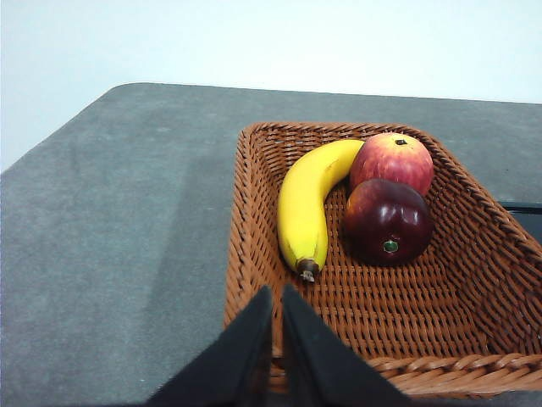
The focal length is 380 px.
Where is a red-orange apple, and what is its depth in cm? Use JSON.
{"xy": [391, 160], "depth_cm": 31.9}
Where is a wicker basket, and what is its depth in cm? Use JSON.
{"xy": [423, 322], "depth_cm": 25.8}
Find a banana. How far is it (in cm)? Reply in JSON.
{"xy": [309, 208], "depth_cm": 29.6}
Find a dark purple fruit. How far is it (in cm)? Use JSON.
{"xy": [387, 220], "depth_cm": 27.2}
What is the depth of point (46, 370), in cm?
22.3
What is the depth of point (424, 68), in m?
0.689
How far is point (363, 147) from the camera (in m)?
0.347
